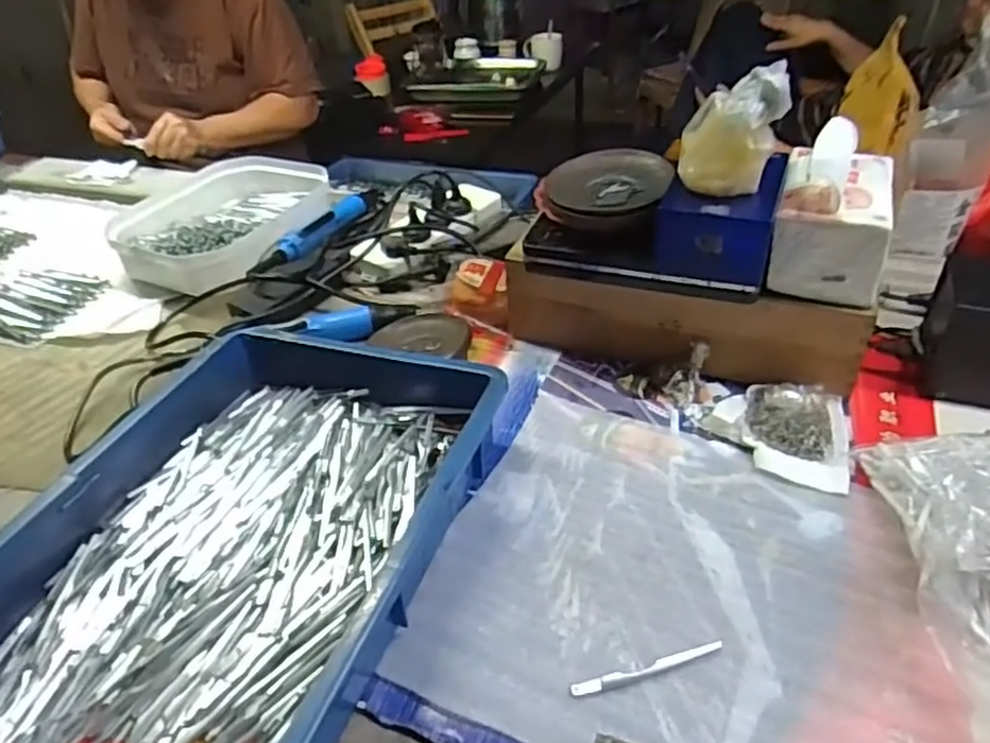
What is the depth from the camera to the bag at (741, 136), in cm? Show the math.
Edge pixels: (762, 66), (712, 197)
Real size parallel to the image plane: about 11.2 cm
Apparent size = sqrt((762 - 712)^2 + (197 - 66)^2) = 140 px
Focal length: about 700 px
Distance = focal length * real size / apparent size = 700 * 11.2 / 140 = 56.0 cm
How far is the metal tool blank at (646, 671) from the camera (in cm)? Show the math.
Edge pixels: (570, 693), (721, 647)
Real size parallel to the image plane: about 10.3 cm
Apparent size = sqrt((721 - 570)^2 + (693 - 647)^2) = 158 px
Distance = focal length * real size / apparent size = 700 * 10.3 / 158 = 45.6 cm
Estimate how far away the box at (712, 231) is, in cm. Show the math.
Edge pixels: (658, 270), (787, 157)
Real size parallel to the image plane: about 15.2 cm
Apparent size = sqrt((787 - 658)^2 + (270 - 157)^2) = 171 px
Distance = focal length * real size / apparent size = 700 * 15.2 / 171 = 62.2 cm
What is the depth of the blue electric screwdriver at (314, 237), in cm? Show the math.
Edge pixels: (248, 274), (378, 189)
Real size parallel to the image plane: about 20.2 cm
Apparent size = sqrt((378 - 248)^2 + (274 - 189)^2) = 155 px
Distance = focal length * real size / apparent size = 700 * 20.2 / 155 = 91.2 cm
